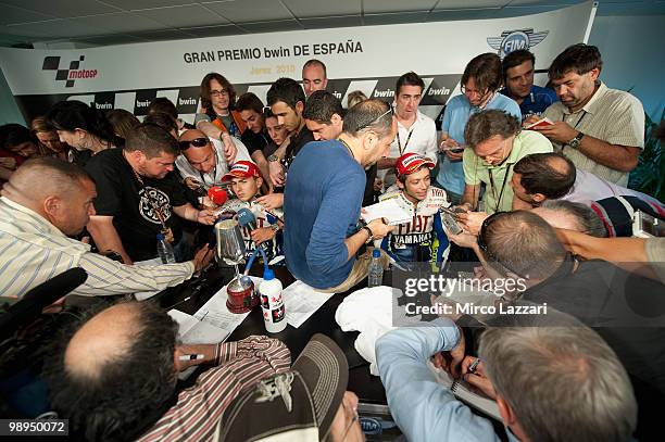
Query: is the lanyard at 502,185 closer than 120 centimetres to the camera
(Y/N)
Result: N.
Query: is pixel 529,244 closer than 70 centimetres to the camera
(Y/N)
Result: N.
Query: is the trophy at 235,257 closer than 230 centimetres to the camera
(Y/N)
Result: Y.
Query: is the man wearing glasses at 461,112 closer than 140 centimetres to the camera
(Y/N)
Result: N.
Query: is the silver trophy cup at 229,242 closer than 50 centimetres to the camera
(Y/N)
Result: N.
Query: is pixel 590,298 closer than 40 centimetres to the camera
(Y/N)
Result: N.
